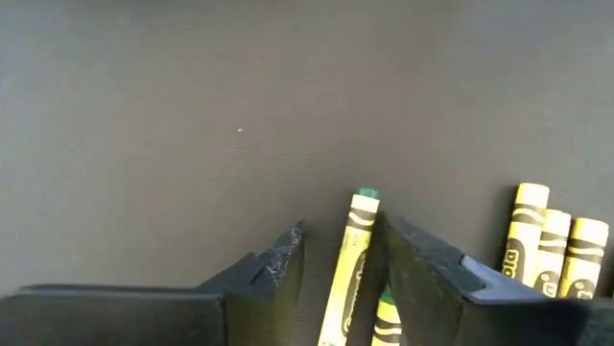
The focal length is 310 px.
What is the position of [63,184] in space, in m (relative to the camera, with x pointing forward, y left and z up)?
(0.106, 0.085, -0.003)

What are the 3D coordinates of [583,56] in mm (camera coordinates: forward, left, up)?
(106, -94, 41)

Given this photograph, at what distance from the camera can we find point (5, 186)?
0.107 m

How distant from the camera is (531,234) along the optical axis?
0.319 ft

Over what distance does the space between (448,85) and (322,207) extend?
6.0 centimetres

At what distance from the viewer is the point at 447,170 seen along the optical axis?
0.342ft

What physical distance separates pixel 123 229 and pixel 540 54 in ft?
0.509

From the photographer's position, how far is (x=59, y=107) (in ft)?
0.355

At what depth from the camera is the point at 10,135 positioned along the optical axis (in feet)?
0.354

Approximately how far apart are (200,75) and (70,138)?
5.1 centimetres

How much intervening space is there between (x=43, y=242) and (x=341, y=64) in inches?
4.68

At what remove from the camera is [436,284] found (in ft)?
0.209

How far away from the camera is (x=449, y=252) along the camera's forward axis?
7.2cm

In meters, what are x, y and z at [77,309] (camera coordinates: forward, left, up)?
(0.036, 0.027, -0.016)

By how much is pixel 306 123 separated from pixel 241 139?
0.023 m

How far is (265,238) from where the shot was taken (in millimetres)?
104

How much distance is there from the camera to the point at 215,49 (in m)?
0.108

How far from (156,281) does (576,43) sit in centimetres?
16.4
